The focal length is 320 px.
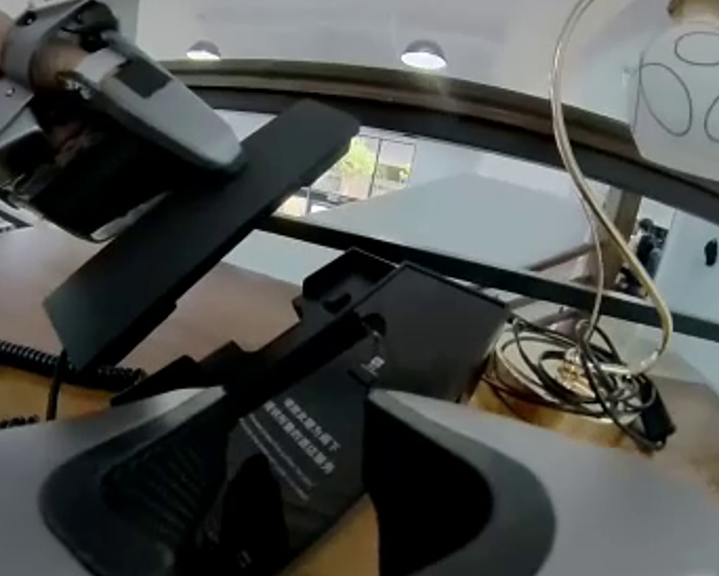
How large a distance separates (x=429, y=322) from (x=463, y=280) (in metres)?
0.295

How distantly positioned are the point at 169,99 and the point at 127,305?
0.095 metres

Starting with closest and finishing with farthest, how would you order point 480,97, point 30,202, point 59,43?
point 59,43
point 30,202
point 480,97

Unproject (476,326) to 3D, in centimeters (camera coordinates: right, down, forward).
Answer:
(6.2, 2.1, 16.9)

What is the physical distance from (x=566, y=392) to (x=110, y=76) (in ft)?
1.196

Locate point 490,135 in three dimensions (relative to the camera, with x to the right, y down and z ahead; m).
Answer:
(0.173, -0.186, 0.371)

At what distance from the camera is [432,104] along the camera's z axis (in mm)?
360

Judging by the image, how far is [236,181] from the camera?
0.436 ft

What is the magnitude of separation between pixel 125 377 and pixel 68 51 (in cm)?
19.5

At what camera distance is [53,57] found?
8.2 cm

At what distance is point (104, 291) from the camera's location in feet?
0.356

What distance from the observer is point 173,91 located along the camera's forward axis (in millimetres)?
112

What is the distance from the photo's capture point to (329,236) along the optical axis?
17.95 inches

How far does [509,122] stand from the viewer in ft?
1.160

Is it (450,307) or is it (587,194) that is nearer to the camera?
(450,307)

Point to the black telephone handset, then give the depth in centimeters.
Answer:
(196, 230), 12.1 centimeters

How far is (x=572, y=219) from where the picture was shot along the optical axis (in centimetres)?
181.4

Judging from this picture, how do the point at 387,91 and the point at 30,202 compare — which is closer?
the point at 30,202
